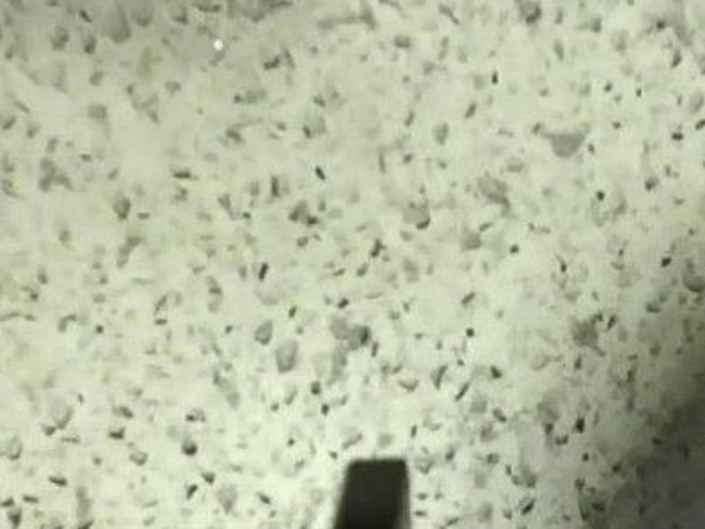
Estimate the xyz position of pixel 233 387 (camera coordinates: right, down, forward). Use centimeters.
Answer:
(-2.2, 2.4, 25.3)

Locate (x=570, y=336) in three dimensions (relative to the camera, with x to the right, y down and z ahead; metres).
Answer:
(0.044, 0.014, 0.260)

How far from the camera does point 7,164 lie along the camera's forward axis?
246 mm

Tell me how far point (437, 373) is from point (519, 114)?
0.175 ft

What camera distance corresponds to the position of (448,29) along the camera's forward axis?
25.4 centimetres

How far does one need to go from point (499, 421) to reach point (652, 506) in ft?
0.126

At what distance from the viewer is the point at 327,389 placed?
255mm

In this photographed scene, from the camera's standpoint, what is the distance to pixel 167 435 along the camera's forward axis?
0.251 metres

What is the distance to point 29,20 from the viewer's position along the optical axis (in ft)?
0.805

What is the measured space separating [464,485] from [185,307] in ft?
0.212

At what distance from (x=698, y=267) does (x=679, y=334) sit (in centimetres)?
1.4

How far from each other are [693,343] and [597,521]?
0.138 feet

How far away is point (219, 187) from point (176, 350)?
0.032 m

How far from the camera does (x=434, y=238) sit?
25.6 centimetres

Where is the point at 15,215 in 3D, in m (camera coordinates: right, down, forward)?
(-0.060, -0.008, 0.246)

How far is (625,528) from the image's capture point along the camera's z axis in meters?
0.264

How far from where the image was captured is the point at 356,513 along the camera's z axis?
5.55 inches

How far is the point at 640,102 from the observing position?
25.9 cm
